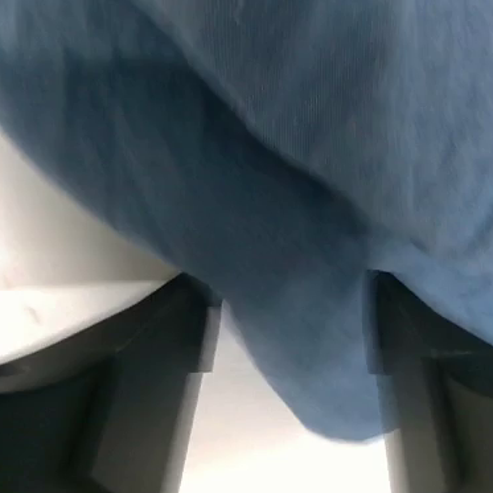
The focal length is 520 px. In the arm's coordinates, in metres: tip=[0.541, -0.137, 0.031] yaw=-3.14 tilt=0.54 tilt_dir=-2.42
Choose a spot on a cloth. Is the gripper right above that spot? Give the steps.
Cloth: at (469, 98)
Going straight down, the gripper lands at: (288, 279)
Error right in the picture ~ 0.045 m
Error up in the picture ~ 0.051 m
Picture right, in the arm's axes = (cos(yaw), sin(yaw)) = (cos(-3.14), sin(-3.14)) = (-1.000, -0.002)
Picture up, in the arm's axes = (-sin(yaw), cos(yaw)) = (0.002, -1.000)
Move = error right * picture right + error up * picture up = 0.045 * (-1.000, -0.002) + 0.051 * (0.002, -1.000) = (-0.045, -0.051) m
Target = tip + move = (0.541, -0.137) + (-0.045, -0.051) = (0.496, -0.188) m
Length of the move = sqrt((-0.045)**2 + (-0.051)**2) = 0.068 m
Lined up (within 0.02 m)? 0.068 >= 0.02, so no
